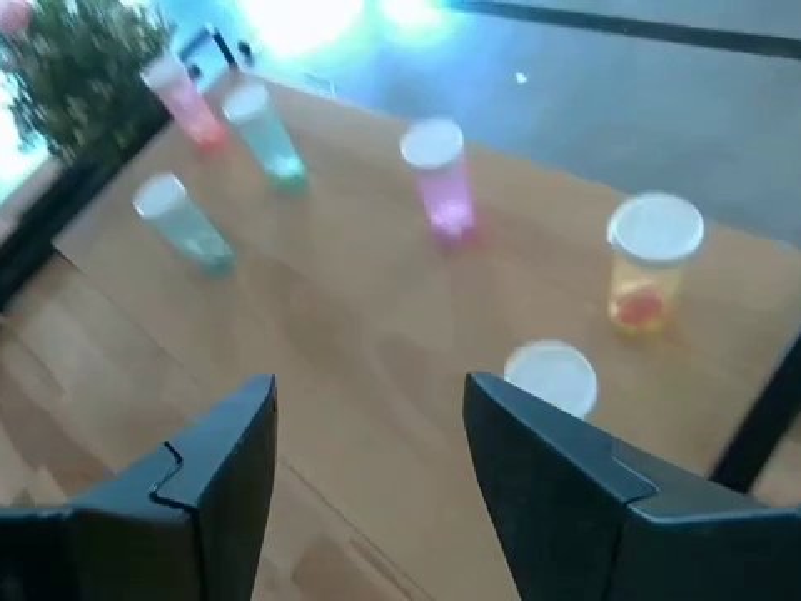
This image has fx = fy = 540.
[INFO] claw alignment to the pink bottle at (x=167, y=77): left by 0.111m, then up by 0.068m
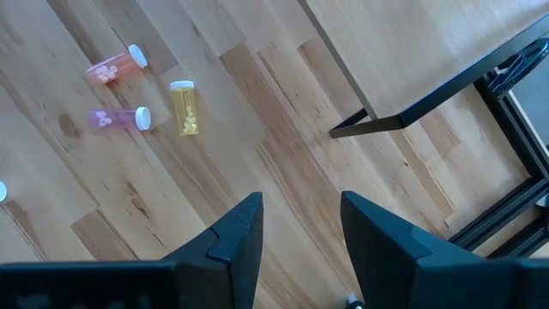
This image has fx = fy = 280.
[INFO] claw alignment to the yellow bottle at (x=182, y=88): left by 0.131m, then up by 0.012m
